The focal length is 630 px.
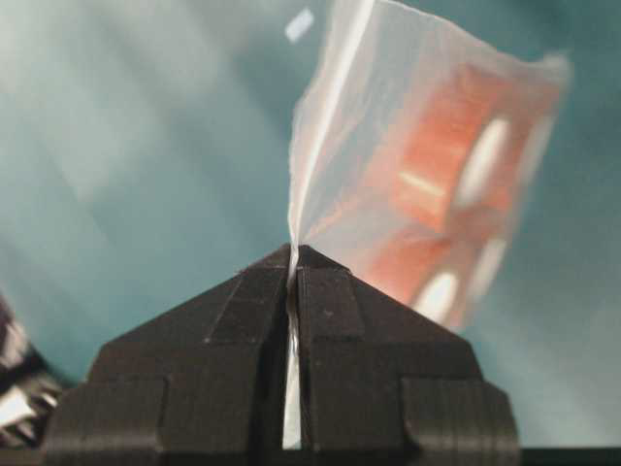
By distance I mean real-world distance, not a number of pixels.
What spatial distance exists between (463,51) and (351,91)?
6.1 centimetres

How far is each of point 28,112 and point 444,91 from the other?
11.12 inches

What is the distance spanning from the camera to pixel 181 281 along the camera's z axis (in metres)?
0.423

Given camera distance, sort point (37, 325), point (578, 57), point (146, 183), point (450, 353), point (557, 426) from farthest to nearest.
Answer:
point (37, 325)
point (146, 183)
point (557, 426)
point (578, 57)
point (450, 353)

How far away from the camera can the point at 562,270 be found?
1.089 feet

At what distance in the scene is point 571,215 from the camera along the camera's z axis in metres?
0.323

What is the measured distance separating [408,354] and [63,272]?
42.4 cm

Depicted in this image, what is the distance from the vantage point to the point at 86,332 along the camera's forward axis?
465 millimetres

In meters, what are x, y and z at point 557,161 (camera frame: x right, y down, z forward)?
(0.126, -0.040, 0.317)

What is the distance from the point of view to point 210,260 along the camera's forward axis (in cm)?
41.0

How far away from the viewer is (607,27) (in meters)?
0.294

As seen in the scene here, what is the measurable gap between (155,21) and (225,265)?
0.509ft

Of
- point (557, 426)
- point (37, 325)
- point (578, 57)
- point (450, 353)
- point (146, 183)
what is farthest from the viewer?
point (37, 325)

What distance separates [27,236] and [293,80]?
0.239 metres

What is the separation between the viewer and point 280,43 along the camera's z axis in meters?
0.353

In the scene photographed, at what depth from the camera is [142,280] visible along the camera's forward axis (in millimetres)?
434

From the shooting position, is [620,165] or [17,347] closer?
[620,165]

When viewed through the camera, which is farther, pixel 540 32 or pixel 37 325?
pixel 37 325

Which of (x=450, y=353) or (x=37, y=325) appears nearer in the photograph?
(x=450, y=353)

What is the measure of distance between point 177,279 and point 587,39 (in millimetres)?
281

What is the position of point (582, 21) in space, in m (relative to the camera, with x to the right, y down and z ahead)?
(0.130, -0.104, 0.297)

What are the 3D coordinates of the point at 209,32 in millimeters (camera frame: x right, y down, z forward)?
(-57, -122, 368)

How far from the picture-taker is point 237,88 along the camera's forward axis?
0.371m
